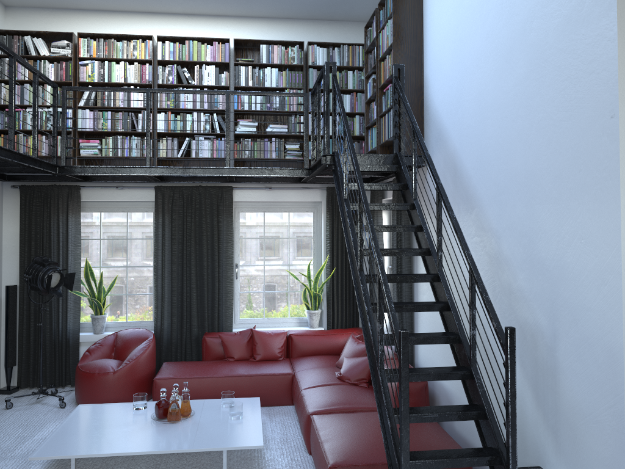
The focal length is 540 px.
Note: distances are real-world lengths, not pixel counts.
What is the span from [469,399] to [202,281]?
4.00 m

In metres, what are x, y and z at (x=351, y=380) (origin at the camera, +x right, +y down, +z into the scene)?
(0.37, 1.60, 5.17)

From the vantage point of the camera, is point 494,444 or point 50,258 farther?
point 50,258

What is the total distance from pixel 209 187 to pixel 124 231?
1.20m

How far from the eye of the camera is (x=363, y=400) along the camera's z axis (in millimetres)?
4656

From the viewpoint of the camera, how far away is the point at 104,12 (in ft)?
21.7

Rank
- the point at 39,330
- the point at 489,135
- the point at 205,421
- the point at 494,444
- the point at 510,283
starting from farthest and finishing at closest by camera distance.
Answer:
1. the point at 39,330
2. the point at 205,421
3. the point at 489,135
4. the point at 510,283
5. the point at 494,444

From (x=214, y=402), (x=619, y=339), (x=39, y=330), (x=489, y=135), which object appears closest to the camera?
(x=619, y=339)

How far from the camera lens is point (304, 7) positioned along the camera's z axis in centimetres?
653

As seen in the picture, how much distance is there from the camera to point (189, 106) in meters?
6.45

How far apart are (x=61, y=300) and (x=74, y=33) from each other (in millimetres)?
3124

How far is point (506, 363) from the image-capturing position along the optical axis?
109 inches

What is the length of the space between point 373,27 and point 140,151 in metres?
3.01

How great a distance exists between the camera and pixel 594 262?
2544 millimetres

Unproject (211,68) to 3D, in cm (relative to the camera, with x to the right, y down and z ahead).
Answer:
(-121, -173, 649)

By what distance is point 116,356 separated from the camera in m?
6.04

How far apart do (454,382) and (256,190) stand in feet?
11.5

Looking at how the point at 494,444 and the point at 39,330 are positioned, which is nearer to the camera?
the point at 494,444

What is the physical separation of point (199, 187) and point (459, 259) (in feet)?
11.6

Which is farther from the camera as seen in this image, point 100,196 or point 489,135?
point 100,196

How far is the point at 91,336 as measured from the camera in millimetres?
6443

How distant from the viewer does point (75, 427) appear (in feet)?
14.5

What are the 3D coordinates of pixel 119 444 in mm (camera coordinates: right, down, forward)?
(-1456, 1748, 4076)
